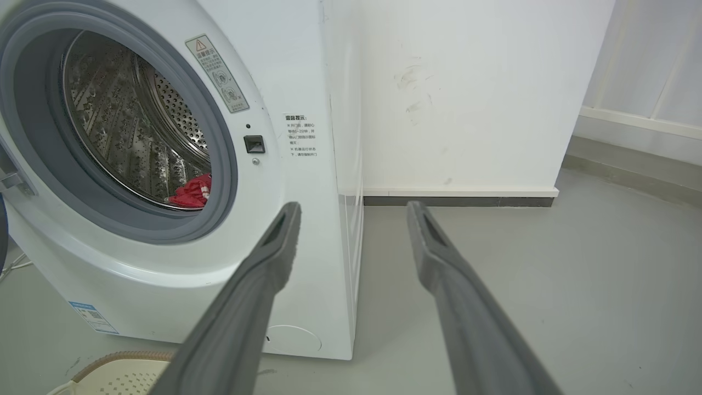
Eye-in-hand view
Point (x=298, y=311) sits 471 millimeters from the camera.
The camera sees point (x=497, y=195) at a depth of 958 millimeters.
Point (x=504, y=253) has a depth from the camera of 798 millimeters.
For point (x=459, y=100) versus point (x=351, y=307), the deeper object is point (x=459, y=100).
From the lens, point (x=428, y=127) is about 880 millimeters away.
